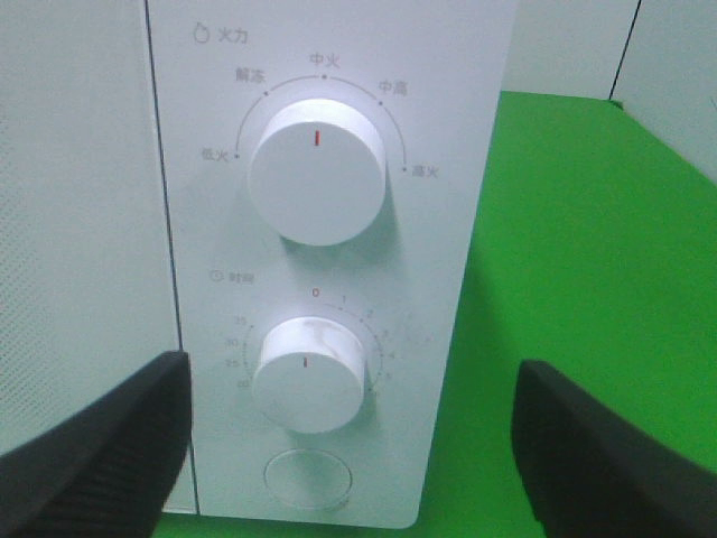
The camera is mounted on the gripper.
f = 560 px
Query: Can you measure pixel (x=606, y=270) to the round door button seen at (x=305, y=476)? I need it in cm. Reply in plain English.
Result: 33.1 cm or so.
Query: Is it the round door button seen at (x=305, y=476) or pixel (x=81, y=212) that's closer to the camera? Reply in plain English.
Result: Should be pixel (x=81, y=212).
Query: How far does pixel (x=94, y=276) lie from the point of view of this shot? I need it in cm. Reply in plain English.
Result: It's roughly 18.0 cm from the lens.
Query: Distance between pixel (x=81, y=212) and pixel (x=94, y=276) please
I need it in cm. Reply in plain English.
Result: I get 2.2 cm.
